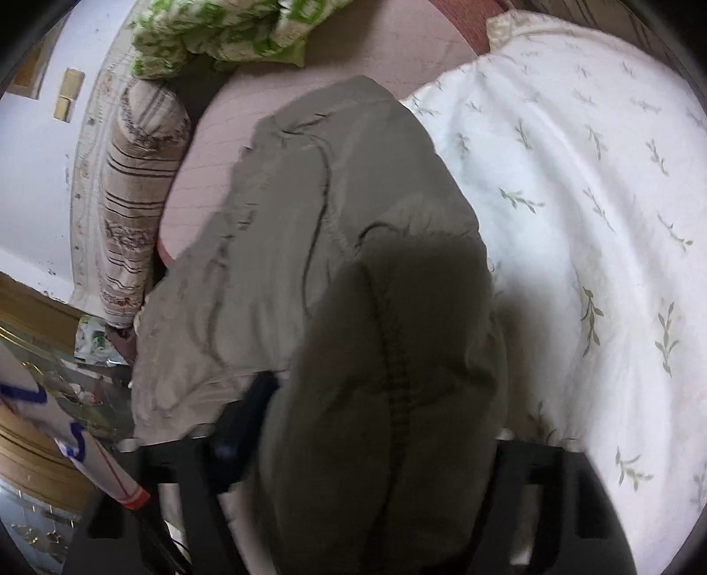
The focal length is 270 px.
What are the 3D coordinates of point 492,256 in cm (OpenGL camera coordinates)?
(7.6, 2.6, -12.8)

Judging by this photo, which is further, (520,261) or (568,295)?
(520,261)

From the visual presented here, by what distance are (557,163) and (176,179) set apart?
0.554 meters

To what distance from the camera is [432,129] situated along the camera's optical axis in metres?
0.188

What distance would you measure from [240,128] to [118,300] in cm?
64.8

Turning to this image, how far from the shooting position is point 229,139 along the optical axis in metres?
0.325

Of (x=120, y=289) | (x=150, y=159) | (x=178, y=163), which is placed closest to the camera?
(x=150, y=159)

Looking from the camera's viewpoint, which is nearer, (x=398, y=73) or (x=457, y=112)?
(x=457, y=112)

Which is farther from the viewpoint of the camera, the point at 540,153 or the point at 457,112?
the point at 457,112

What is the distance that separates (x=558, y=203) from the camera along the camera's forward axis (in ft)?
0.330

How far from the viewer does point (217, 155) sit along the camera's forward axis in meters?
0.345

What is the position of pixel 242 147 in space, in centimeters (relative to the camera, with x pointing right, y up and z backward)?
(-15.6, 23.2, -32.9)

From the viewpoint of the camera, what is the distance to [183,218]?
42.8cm

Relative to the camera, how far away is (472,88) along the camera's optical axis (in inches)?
6.64

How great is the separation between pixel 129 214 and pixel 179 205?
125 millimetres

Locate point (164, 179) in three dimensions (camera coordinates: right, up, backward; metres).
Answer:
(-0.350, 0.238, -0.387)

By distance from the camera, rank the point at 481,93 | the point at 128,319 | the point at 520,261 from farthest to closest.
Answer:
the point at 128,319
the point at 481,93
the point at 520,261

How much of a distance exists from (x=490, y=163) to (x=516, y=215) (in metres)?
0.045

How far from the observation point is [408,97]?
261mm

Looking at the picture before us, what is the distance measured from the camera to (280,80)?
0.259m

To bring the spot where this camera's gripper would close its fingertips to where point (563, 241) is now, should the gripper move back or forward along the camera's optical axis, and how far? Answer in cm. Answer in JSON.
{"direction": "back", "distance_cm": 3.2}

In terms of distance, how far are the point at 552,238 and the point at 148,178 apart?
57.0cm

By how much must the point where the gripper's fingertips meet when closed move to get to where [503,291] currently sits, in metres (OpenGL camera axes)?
(0.075, 0.043, 0.011)

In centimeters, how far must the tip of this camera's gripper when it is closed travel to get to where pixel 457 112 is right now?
22.2

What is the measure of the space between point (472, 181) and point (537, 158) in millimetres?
47

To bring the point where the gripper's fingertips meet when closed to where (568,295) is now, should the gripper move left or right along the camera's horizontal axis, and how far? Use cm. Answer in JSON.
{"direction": "right", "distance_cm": 9.7}

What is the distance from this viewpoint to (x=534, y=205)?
0.112m
